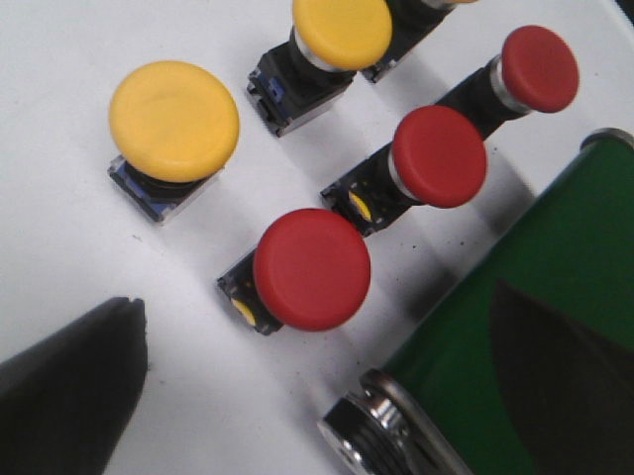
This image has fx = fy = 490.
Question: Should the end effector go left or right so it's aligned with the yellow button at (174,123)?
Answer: That's left.

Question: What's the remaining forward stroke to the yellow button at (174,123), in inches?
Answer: 2.0 in from the fingertips.

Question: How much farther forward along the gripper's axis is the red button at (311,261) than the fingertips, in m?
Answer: About 0.043 m.

